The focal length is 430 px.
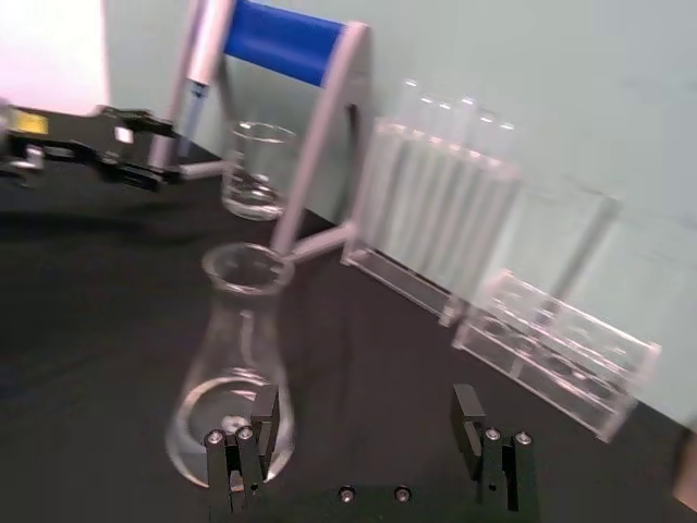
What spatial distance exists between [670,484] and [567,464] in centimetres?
8.8

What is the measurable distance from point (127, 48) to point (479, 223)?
0.844m

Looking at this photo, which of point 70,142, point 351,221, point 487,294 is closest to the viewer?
point 70,142

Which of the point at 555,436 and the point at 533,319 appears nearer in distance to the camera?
the point at 555,436

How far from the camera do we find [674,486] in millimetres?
348

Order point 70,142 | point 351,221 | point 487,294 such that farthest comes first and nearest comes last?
point 351,221 > point 487,294 > point 70,142

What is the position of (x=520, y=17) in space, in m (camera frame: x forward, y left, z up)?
(0.414, -0.170, 0.238)

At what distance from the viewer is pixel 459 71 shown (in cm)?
46.8

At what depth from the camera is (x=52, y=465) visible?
262mm

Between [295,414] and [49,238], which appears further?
[49,238]

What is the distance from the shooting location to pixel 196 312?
1.354 feet

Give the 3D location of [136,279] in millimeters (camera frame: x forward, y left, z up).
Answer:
(434, 213, -18)

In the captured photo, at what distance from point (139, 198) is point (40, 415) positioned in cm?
36.3

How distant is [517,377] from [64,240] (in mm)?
500

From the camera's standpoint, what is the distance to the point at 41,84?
91.3 cm

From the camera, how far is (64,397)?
0.997ft

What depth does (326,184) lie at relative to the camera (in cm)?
64.5

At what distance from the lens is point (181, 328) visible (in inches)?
15.26

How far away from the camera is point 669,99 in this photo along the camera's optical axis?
1.170ft

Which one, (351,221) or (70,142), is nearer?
(70,142)

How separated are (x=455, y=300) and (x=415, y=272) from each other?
0.362 feet

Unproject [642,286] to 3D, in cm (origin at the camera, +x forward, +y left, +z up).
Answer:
(40.6, -28.3, -2.3)

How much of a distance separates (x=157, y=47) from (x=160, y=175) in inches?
22.14
